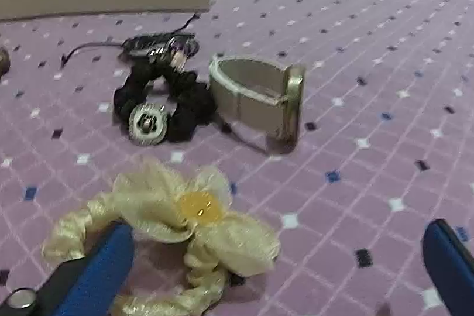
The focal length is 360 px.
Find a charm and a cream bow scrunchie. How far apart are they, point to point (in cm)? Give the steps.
Charm: pixel (149, 117), depth: about 19.6 cm
Cream bow scrunchie: pixel (172, 210), depth: about 12.5 cm
Offset in the image plane: about 4.8 cm
Depth offset = 19.6 - 12.5 = 7.1 cm
Distance = sqrt(offset in the image plane^2 + depth offset^2) = sqrt(4.8^2 + 7.1^2) = 8.6 cm
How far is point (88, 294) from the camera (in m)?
0.073
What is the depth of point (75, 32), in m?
0.330
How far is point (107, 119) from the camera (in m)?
0.210
